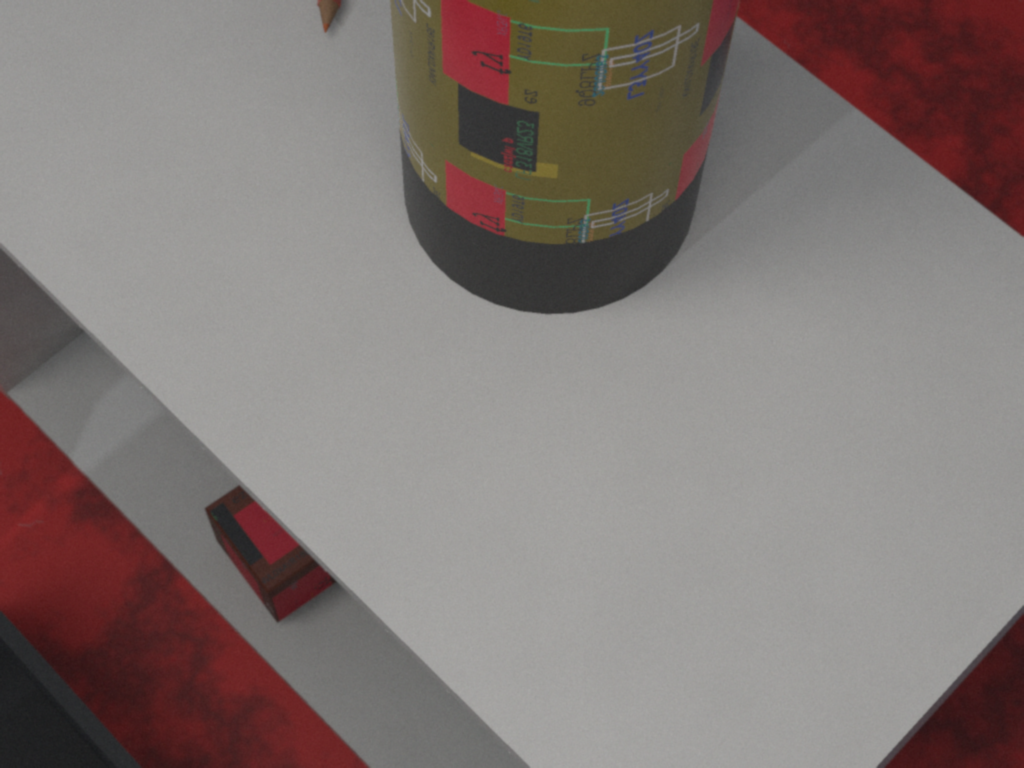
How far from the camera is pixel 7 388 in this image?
0.74m

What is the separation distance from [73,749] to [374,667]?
4.75 inches

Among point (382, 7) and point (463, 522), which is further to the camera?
point (382, 7)

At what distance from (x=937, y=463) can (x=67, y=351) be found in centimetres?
41.0

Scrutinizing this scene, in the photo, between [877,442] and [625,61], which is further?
[877,442]

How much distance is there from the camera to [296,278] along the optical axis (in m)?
0.51

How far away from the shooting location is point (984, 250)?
51.8 centimetres

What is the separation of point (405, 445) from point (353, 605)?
232 mm

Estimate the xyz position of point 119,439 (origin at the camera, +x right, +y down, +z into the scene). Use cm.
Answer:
(-16.5, 2.3, 73.4)

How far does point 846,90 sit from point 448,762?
0.37 metres

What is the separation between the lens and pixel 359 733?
68.1 centimetres

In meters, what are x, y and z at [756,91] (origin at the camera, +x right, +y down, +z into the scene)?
(0.076, -0.091, 0.541)

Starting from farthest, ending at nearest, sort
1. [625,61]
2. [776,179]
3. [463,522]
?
[776,179] > [463,522] > [625,61]

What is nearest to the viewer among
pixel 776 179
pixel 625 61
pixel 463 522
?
pixel 625 61

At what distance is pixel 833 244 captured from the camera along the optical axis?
51.8 centimetres

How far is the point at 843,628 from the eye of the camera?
46.6 centimetres

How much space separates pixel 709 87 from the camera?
43.9 cm

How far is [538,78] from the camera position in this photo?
0.40 metres

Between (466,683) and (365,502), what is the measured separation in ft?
0.19

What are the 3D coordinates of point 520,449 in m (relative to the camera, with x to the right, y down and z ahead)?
(0.002, 0.018, 0.487)

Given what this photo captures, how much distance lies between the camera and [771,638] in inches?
18.27

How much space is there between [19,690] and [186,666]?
65mm
